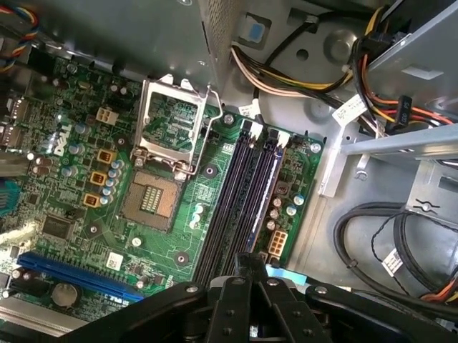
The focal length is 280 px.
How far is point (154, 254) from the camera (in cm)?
23.0
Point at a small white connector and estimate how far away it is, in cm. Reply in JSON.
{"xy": [105, 116], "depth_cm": 21.6}
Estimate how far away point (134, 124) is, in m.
0.227
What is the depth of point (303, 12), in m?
0.231
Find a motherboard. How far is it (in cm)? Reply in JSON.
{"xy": [137, 186], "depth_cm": 22.5}
